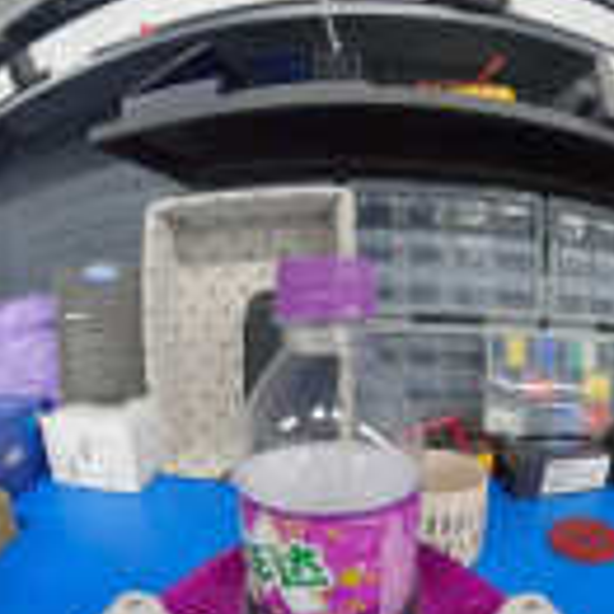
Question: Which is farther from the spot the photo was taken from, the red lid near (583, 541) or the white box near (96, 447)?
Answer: white box

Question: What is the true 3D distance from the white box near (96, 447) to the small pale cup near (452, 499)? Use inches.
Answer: 16.0

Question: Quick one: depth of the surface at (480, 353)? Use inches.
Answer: 20.5

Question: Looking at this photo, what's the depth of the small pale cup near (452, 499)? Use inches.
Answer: 10.1

